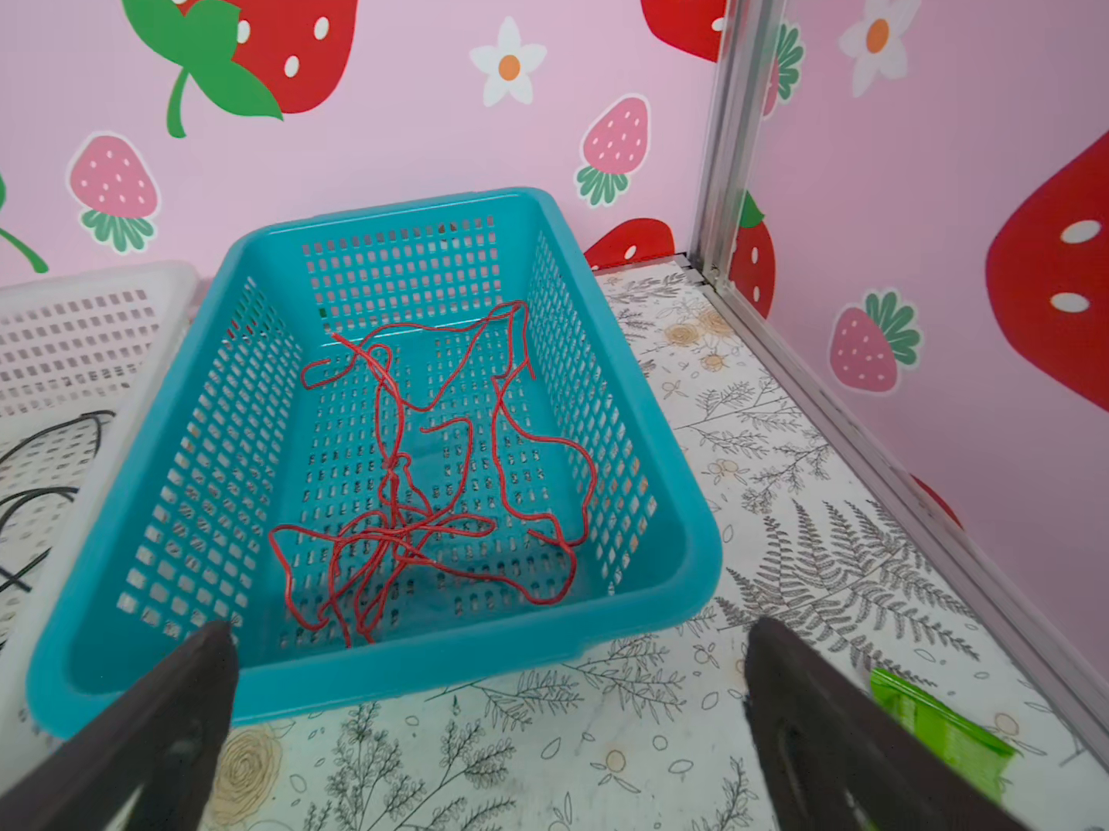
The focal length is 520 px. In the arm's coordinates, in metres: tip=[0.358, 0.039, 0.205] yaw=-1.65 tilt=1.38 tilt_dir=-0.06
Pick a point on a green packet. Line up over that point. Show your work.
Green packet: at (956, 739)
Where the gripper would land: below the picture
Offset right in the picture ≈ 0.183 m
Offset up in the picture ≈ 0.043 m
Picture right, in the arm's axes = (cos(yaw), sin(yaw)) = (cos(-1.65), sin(-1.65)) = (-0.079, -0.997)
Picture up, in the arm's axes = (-sin(yaw), cos(yaw)) = (0.997, -0.079)
Move = offset right · picture right + offset up · picture up = 0.183 · (-0.079, -0.997) + 0.043 · (0.997, -0.079) = (0.028, -0.186) m
Goal = tip + move = (0.358, 0.039) + (0.028, -0.186) = (0.386, -0.147) m
Length of the move = √(0.028² + (-0.186)²) = 0.188 m
Already lined up (within 0.02 m)? 0.188 ≥ 0.02, so no
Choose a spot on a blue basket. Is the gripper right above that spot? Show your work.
Blue basket: at (249, 455)
Where the gripper would land: below the picture
Offset right in the picture ≈ -0.175 m
Offset up in the picture ≈ 0.187 m
Picture right, in the arm's axes = (cos(yaw), sin(yaw)) = (cos(-1.65), sin(-1.65)) = (-0.079, -0.997)
Picture up, in the arm's axes = (-sin(yaw), cos(yaw)) = (0.997, -0.079)
Move = offset right · picture right + offset up · picture up = -0.175 · (-0.079, -0.997) + 0.187 · (0.997, -0.079) = (0.200, 0.160) m
Goal = tip + move = (0.358, 0.039) + (0.200, 0.160) = (0.558, 0.199) m
Length of the move = √(0.200² + 0.160²) = 0.256 m
Lined up (within 0.02 m)? 0.256 ≥ 0.02, so no
